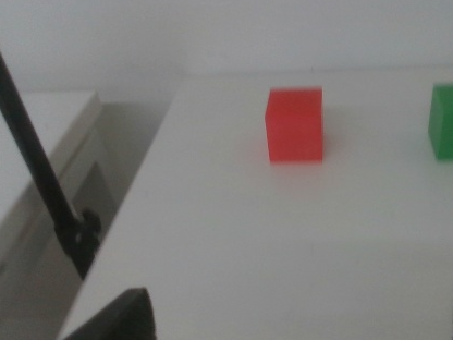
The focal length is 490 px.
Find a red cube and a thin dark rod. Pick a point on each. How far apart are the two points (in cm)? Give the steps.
Red cube: pixel (293, 124), depth ≈ 42.8 cm
Thin dark rod: pixel (26, 142), depth ≈ 42.0 cm
Difference in the image plane ≈ 22.7 cm
Depth difference = 42.8 − 42.0 = 0.8 cm
Total distance = √(difference in the image plane² + depth difference²) = √(22.7² + 0.8²) = 22.7 cm
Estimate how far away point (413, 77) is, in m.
0.581
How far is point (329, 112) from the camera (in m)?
0.536
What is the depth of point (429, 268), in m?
0.354
